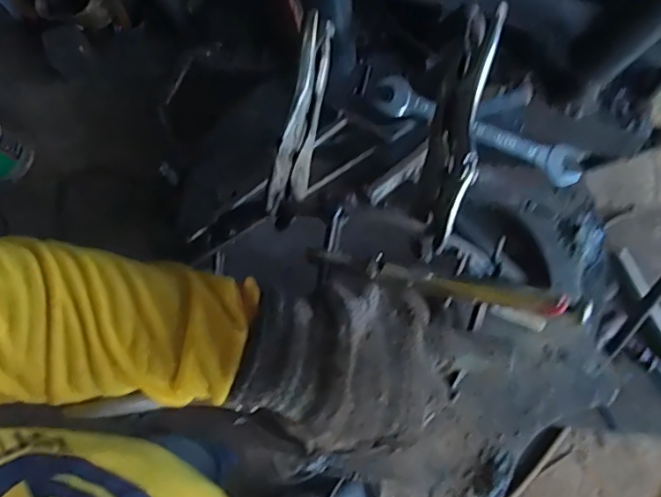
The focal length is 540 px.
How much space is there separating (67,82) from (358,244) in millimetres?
1396

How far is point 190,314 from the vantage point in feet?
0.979

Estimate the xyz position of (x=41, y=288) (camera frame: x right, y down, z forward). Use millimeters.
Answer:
(-152, 21, 286)

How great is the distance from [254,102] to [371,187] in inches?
6.76

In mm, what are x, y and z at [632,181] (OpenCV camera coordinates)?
(438, -98, 793)

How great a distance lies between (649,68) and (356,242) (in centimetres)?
38.1

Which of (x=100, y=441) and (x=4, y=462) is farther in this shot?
(x=100, y=441)

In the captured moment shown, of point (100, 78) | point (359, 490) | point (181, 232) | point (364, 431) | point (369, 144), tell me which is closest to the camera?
point (364, 431)

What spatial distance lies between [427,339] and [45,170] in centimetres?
138.4

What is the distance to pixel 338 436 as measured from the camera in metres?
0.331

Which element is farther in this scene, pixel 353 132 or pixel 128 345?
pixel 353 132

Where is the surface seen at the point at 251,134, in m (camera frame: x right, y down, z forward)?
(-0.080, -0.115, 0.551)

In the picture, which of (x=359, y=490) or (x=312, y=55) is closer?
(x=312, y=55)

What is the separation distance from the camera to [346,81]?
579 millimetres

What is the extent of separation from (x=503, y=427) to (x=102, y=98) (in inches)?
55.73

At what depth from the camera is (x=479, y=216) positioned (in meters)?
0.504

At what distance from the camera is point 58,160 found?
57.48 inches

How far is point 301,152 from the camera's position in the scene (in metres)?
0.432

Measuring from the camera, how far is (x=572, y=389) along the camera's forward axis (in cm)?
45.5

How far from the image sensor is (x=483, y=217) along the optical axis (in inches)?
19.96

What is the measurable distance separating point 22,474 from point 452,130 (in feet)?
1.183

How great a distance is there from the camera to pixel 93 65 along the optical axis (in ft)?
5.135

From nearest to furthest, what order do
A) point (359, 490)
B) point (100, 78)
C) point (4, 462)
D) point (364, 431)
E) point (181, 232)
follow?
point (4, 462)
point (364, 431)
point (181, 232)
point (359, 490)
point (100, 78)
